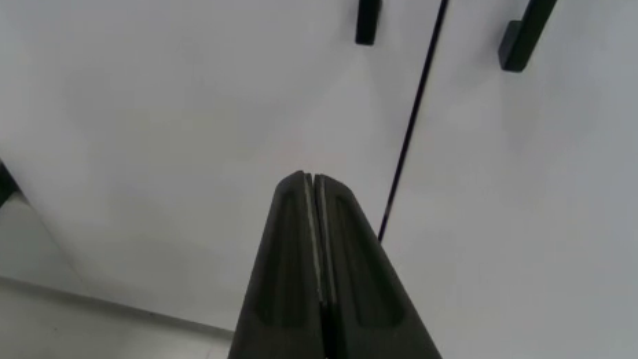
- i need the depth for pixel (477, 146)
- It's roughly 30.1 cm from the lens.
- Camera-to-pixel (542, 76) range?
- About 25.8 cm.
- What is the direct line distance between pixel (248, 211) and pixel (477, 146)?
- The distance is about 19.3 cm.
